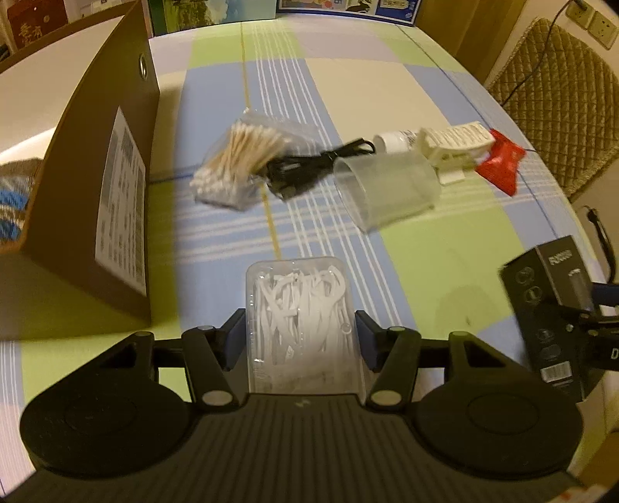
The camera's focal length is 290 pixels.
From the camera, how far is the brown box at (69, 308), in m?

It's roughly 0.097m from the lens.

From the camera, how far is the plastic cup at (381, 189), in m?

It's roughly 0.194m from the lens.

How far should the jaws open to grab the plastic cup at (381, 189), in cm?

Somewhere near 5.2cm.

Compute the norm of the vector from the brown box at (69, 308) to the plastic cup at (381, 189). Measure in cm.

Approximately 20.0cm.

